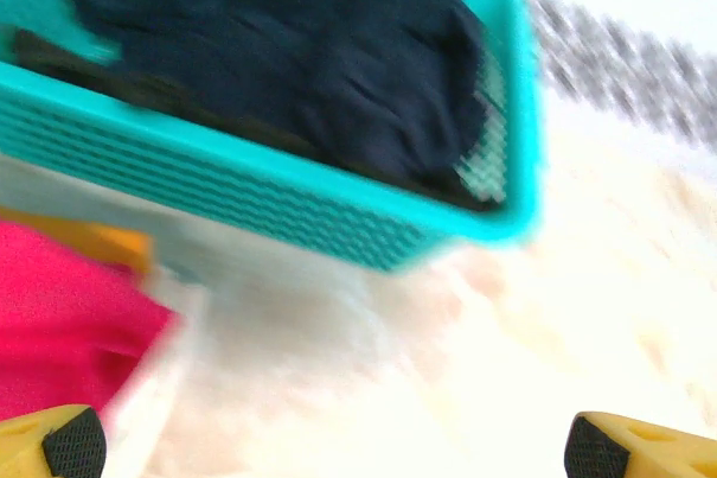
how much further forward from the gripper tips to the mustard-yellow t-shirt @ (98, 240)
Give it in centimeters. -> 12.3 cm
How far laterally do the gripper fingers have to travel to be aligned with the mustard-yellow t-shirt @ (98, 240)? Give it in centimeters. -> left 10.6 cm
